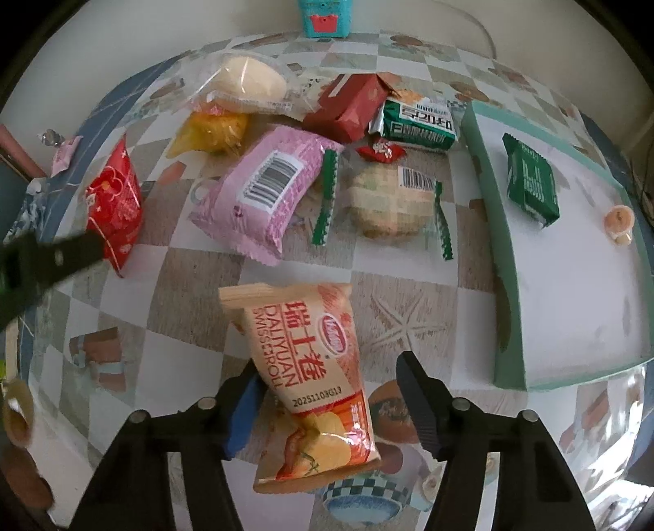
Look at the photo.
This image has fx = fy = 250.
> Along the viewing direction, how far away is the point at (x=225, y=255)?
About 15 centimeters.
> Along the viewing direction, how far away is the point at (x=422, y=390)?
About 8 centimeters.
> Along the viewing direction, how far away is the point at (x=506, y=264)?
About 12 centimeters.
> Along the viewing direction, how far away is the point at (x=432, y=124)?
About 14 centimeters.
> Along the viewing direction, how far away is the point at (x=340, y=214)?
About 15 centimeters.
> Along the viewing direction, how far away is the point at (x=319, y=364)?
About 9 centimeters.
